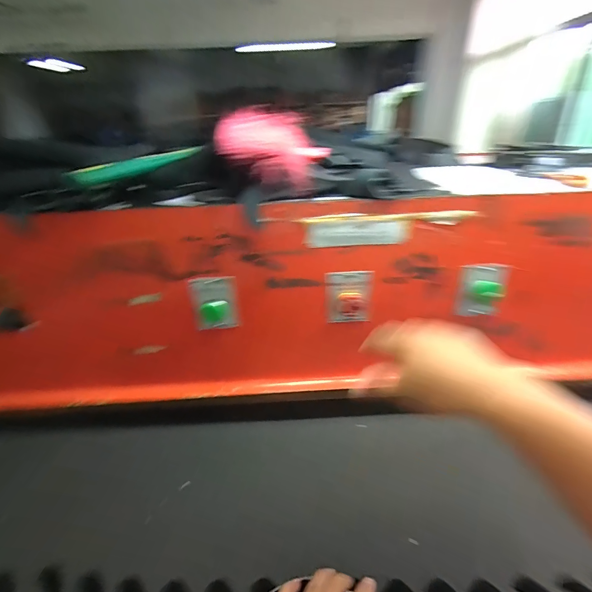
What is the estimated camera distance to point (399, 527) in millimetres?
594

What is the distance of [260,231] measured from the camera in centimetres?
49.0

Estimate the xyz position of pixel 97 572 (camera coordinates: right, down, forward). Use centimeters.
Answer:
(-24.9, 34.4, 43.3)

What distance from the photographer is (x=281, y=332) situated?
606 millimetres

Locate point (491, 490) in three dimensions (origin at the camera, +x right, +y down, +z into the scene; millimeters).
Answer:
(319, 317, 550)

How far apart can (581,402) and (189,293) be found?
48.1cm

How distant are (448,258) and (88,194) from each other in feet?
1.766

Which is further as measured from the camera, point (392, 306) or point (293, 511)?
point (293, 511)

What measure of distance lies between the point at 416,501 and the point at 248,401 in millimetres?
348

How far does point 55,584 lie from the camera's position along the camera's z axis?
0.412 m

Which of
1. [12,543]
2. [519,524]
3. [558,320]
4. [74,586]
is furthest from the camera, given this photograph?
[558,320]

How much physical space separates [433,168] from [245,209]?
36.6 centimetres

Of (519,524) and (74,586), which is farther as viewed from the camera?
(519,524)

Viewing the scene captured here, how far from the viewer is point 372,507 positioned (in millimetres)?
617

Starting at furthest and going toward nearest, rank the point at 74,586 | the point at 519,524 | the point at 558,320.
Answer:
the point at 558,320, the point at 519,524, the point at 74,586

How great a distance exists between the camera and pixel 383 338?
36.3cm

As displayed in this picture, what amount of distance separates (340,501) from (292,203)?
0.539 metres

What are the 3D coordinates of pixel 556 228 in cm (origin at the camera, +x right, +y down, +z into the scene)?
(39.9, -10.4, 50.7)

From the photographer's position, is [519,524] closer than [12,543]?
No

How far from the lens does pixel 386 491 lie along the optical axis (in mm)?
622

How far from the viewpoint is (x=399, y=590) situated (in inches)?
16.18

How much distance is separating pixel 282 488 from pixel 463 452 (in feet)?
1.094

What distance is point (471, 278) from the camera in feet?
1.732
